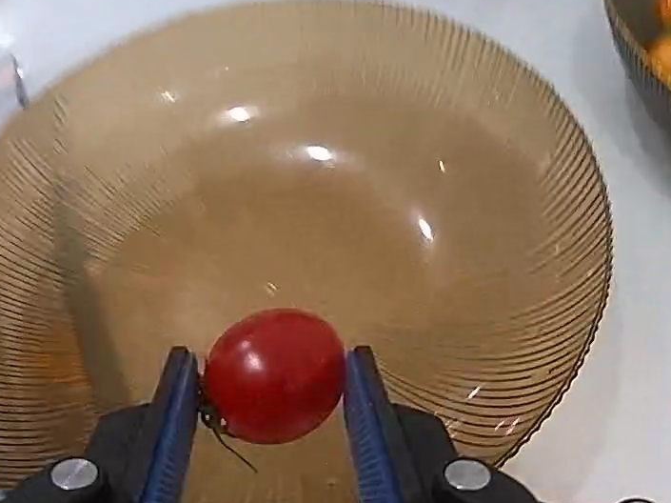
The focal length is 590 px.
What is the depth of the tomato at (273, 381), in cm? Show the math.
True size ~ 2.8 cm
Opposite edges: (273, 310), (273, 443)
Size in the image = 443 - 310 = 133 px
Distance from the camera = focal length * true size / size in the image = 590 * 2.8 / 133 = 12.4 cm
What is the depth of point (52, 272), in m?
0.27
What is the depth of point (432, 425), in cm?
9.3
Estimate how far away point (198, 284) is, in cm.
27.6
